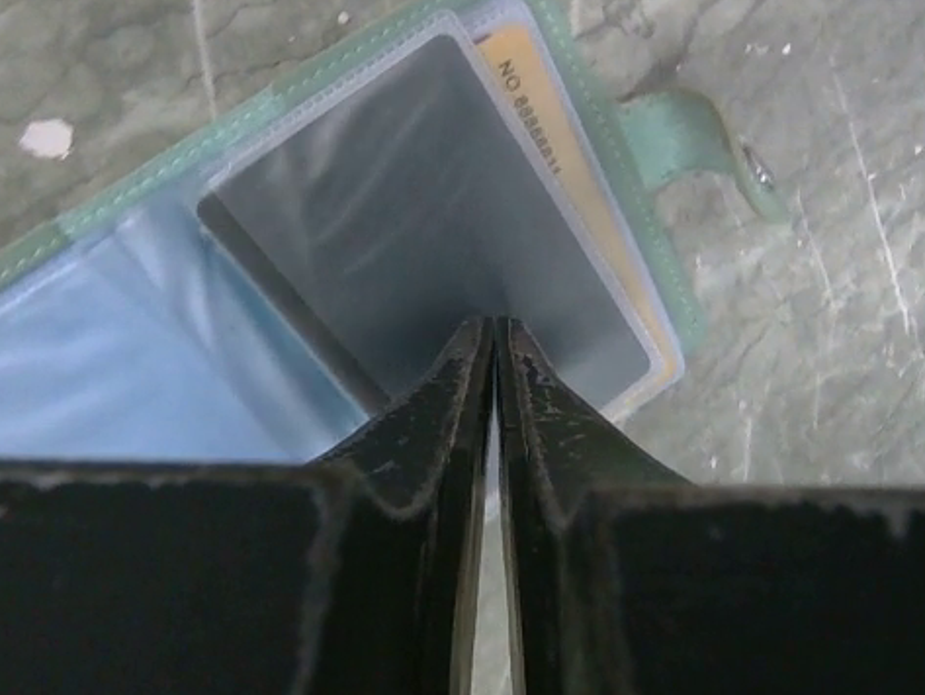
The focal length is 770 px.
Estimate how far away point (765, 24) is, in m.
0.18
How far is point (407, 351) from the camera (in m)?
0.16
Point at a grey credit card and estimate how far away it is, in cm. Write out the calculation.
Pixel: (397, 214)
Endpoints: (314, 344), (555, 192)
Apparent span = √((555 - 314)² + (344 - 192)²) = 285 px
True span ≈ 5.9 cm
Distance from the camera = focal length · true span / apparent span = 770 · 5.9 / 285 = 15.9 cm
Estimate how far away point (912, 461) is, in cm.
23.8
